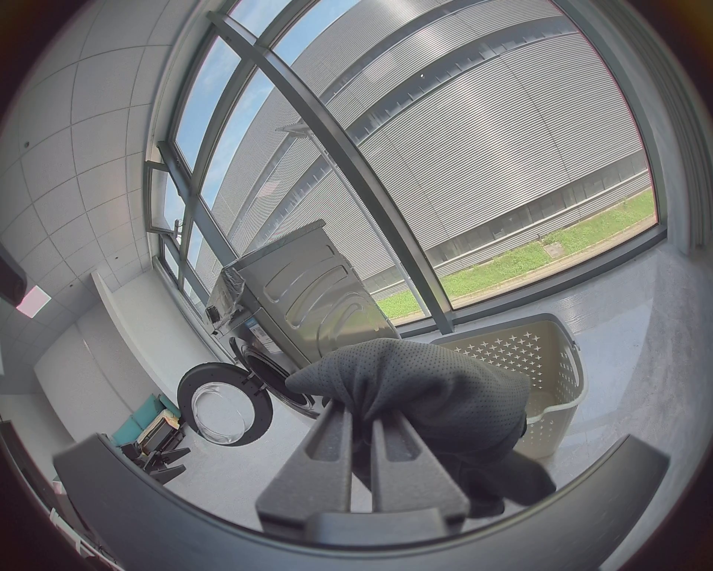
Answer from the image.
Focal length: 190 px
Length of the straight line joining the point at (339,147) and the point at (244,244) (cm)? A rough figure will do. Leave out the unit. 131
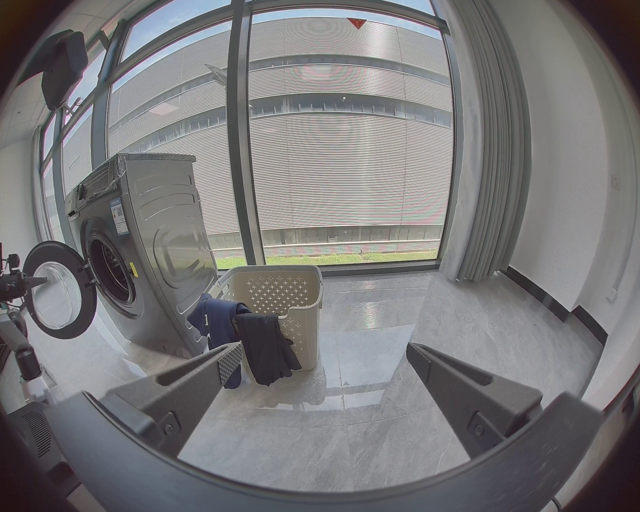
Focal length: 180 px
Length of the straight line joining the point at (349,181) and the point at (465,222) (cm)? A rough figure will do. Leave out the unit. 80
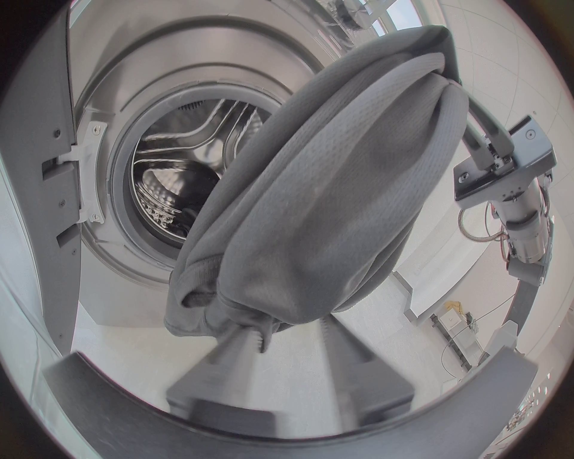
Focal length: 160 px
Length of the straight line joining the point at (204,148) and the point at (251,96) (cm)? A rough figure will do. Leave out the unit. 32
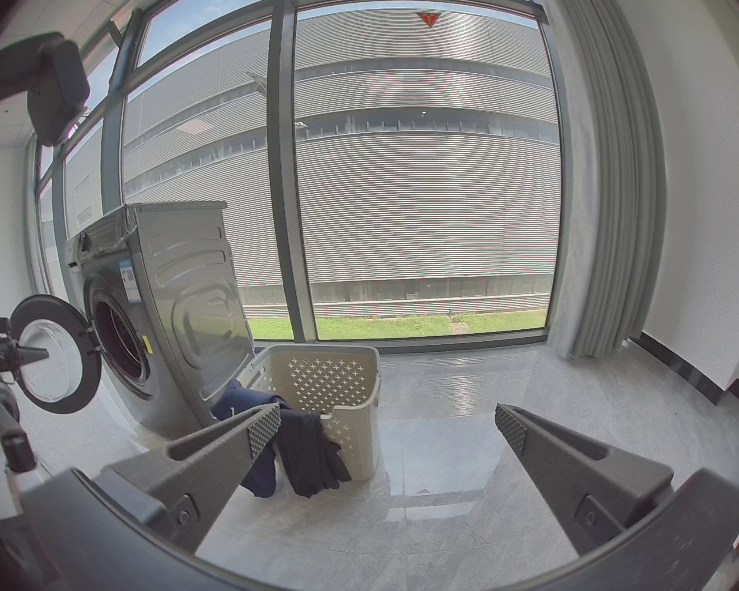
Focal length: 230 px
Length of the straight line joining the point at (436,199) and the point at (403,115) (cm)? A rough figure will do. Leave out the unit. 44
